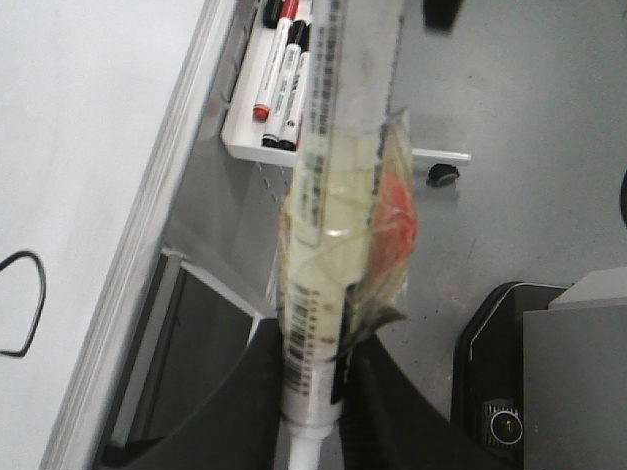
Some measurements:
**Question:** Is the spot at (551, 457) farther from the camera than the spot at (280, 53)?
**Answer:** Yes

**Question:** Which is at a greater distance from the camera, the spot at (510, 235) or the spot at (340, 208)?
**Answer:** The spot at (510, 235)

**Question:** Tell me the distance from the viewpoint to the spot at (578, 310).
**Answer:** About 66.8 cm

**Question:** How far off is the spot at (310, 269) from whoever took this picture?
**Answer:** About 8.9 cm

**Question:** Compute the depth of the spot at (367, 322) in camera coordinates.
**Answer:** About 9.9 cm

